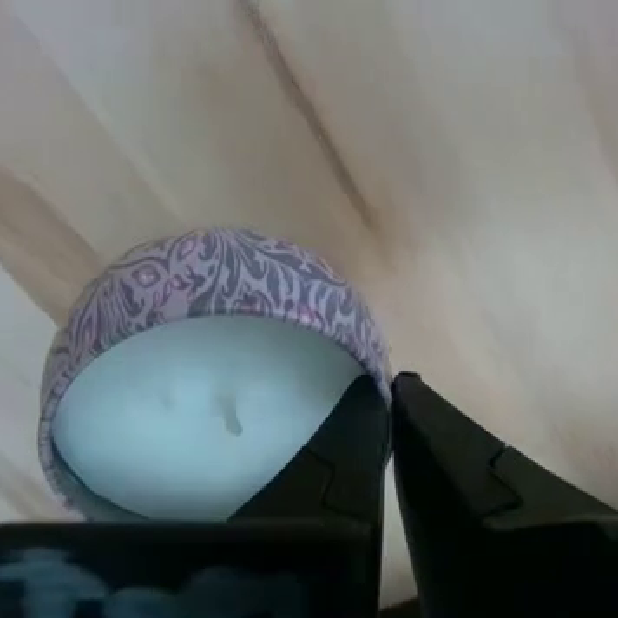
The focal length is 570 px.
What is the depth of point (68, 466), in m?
0.105
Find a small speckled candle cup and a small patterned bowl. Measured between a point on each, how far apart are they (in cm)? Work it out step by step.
Small speckled candle cup: pixel (217, 341), depth ≈ 10.3 cm
Small patterned bowl: pixel (210, 271), depth ≈ 9.2 cm
Gap in the image plane ≈ 1.2 cm
Depth gap = 10.3 - 9.2 = 1.1 cm
Total distance = √(gap in the image plane² + depth gap²) = √(1.2² + 1.1²) = 1.6 cm
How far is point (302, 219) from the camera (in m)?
0.132
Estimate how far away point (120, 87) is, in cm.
11.8
